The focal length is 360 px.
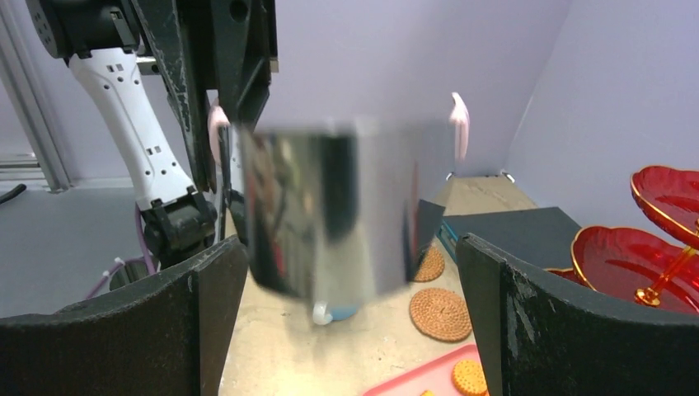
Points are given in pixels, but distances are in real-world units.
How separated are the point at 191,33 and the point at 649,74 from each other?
777 millimetres

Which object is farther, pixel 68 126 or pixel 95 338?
pixel 68 126

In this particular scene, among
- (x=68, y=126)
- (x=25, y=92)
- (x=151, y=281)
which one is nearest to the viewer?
(x=151, y=281)

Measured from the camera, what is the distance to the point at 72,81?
627 millimetres

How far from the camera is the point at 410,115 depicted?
83.1cm

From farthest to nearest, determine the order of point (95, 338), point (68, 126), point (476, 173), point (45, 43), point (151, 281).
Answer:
1. point (476, 173)
2. point (68, 126)
3. point (45, 43)
4. point (151, 281)
5. point (95, 338)

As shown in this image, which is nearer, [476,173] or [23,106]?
[23,106]

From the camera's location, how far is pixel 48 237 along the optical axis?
23.53 inches

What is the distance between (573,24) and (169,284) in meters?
0.952

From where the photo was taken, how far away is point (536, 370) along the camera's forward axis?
0.284 feet

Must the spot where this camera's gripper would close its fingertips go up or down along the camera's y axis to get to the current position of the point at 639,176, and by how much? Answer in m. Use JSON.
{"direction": "up", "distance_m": 0.044}

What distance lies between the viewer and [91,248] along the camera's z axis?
0.587 metres

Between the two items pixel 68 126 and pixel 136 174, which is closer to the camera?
pixel 136 174

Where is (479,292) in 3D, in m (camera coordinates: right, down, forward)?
(0.043, 0.031, 0.125)

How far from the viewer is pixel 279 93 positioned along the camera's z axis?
723 mm

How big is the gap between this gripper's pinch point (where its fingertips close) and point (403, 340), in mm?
409

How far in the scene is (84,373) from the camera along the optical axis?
0.061m

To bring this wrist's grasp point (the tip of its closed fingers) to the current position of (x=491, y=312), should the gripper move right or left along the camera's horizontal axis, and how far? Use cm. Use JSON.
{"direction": "right", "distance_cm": 4.5}

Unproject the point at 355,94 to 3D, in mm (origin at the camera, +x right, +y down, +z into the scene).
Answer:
(-1, -235, 766)

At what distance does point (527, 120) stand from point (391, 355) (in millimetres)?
715

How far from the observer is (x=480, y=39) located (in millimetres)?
766

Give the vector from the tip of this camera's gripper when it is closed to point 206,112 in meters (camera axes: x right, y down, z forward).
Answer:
(-0.069, -0.058, 0.018)

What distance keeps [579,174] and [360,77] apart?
0.520 m

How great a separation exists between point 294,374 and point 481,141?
73.3 cm

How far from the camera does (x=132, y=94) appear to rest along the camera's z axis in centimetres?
43.0

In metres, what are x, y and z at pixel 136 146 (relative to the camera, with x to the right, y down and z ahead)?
(-0.272, -0.071, 0.439)
